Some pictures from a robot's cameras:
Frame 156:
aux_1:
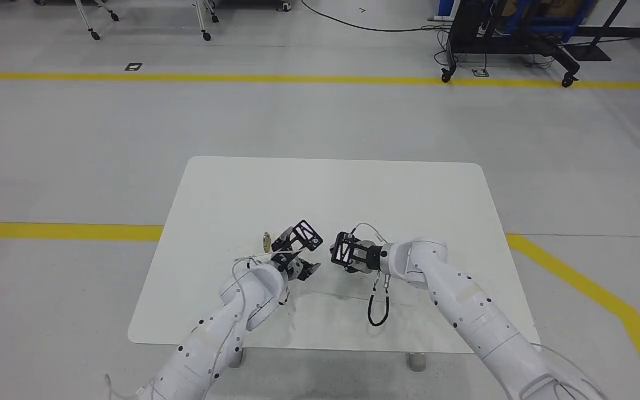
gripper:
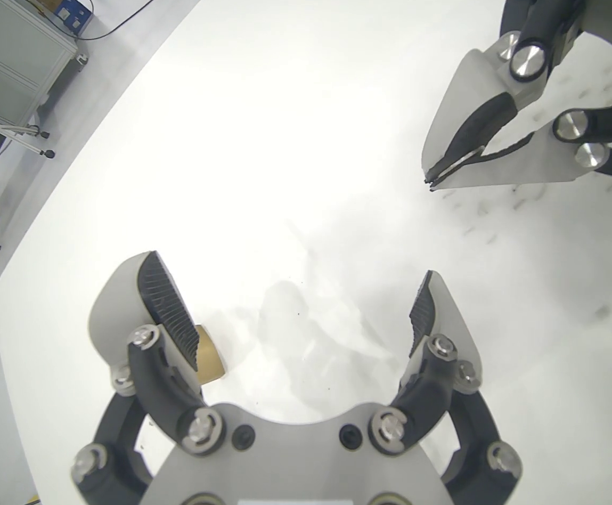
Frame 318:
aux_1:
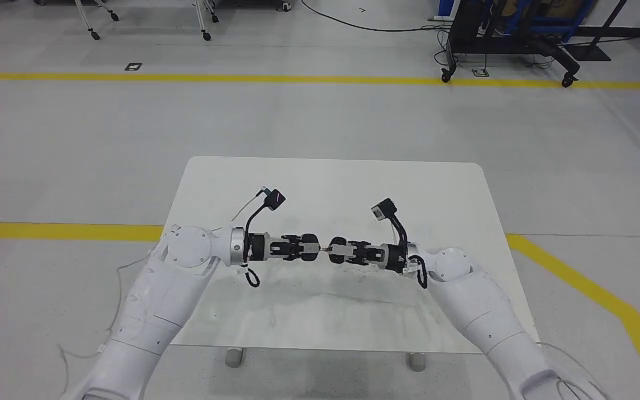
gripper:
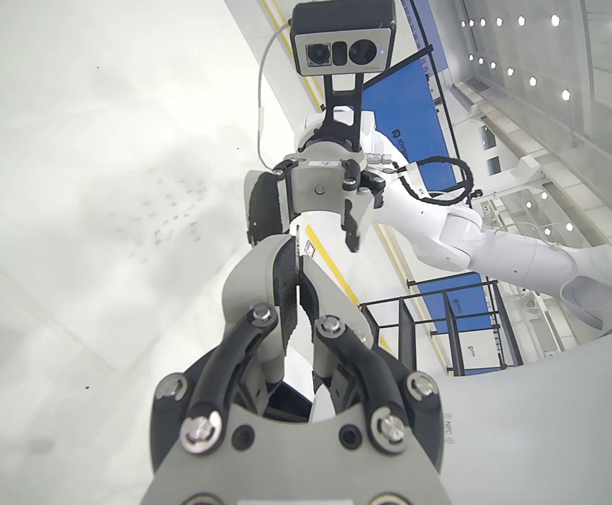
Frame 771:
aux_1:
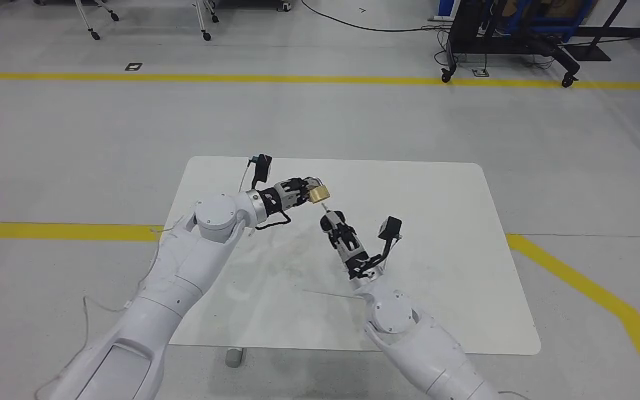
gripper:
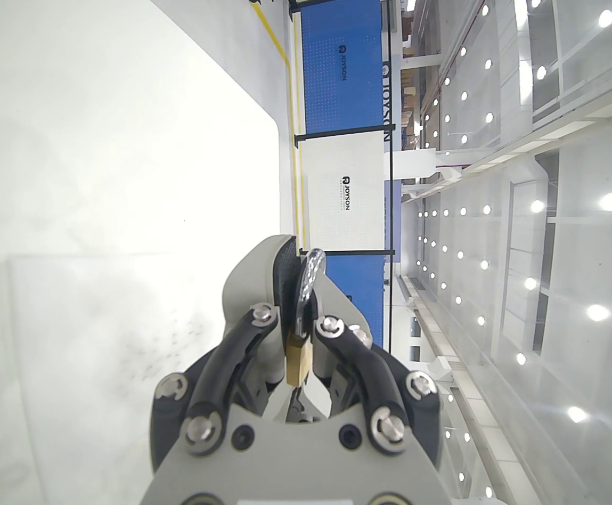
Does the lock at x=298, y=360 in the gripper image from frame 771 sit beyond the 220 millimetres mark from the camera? nope
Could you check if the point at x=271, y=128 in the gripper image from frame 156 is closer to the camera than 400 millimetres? yep
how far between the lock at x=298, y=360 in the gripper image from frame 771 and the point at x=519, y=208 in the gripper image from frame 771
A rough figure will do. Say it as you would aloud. five thousand eight hundred eighty-nine millimetres
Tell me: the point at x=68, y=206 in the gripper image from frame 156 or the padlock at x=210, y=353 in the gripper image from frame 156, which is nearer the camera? the padlock at x=210, y=353 in the gripper image from frame 156
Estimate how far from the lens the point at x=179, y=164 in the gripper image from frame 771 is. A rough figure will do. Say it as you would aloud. three hundred twenty millimetres
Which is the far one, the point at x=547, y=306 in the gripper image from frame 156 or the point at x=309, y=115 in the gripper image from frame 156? the point at x=309, y=115 in the gripper image from frame 156
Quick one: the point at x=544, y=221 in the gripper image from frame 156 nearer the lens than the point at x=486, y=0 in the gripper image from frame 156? yep
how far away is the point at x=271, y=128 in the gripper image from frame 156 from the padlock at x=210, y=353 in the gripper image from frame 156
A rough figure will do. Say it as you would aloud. one hundred eighty-nine millimetres
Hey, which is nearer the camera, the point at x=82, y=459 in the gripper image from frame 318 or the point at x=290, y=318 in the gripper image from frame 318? the point at x=290, y=318 in the gripper image from frame 318
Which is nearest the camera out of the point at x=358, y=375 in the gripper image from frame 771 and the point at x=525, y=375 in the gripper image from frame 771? the point at x=358, y=375 in the gripper image from frame 771
